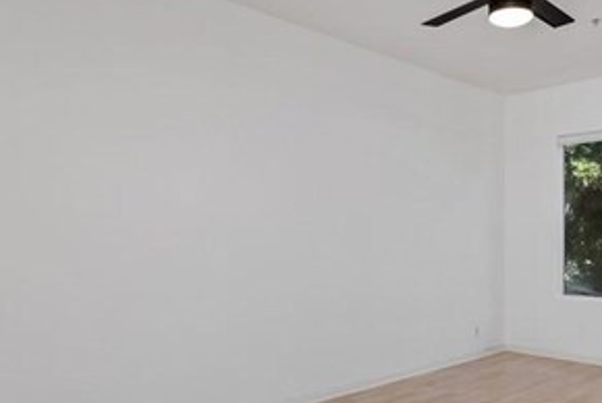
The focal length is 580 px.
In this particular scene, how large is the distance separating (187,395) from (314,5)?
8.28ft

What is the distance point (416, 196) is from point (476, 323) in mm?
1469

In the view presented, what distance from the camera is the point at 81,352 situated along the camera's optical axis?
10.5 feet

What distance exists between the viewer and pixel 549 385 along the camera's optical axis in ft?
13.6

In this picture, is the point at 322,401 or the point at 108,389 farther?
the point at 322,401

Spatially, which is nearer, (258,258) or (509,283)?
(258,258)

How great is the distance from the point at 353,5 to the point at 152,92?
4.40 ft

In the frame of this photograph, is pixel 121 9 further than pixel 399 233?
No

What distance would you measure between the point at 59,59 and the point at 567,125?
4125 millimetres

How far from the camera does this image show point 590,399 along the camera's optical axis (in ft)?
12.2

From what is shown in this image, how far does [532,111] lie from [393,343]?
2707 mm

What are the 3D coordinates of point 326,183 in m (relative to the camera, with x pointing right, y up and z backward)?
(0.22, 0.12, -4.30)

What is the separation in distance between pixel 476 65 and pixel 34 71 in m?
3.25

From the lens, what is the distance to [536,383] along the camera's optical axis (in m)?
4.23

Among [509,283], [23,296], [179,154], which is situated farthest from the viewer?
[509,283]

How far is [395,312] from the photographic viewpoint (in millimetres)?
4651

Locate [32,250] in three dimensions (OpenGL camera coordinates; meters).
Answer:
(-1.26, -0.25, -3.12)

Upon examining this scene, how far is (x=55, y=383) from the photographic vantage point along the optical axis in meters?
3.12

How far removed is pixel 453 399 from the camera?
396cm

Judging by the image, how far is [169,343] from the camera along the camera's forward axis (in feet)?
11.5

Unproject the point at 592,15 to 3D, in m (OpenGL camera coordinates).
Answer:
(1.90, 1.21, -3.57)

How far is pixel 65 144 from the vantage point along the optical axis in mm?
3256

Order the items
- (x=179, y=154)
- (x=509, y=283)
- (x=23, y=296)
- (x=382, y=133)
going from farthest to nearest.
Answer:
1. (x=509, y=283)
2. (x=382, y=133)
3. (x=179, y=154)
4. (x=23, y=296)
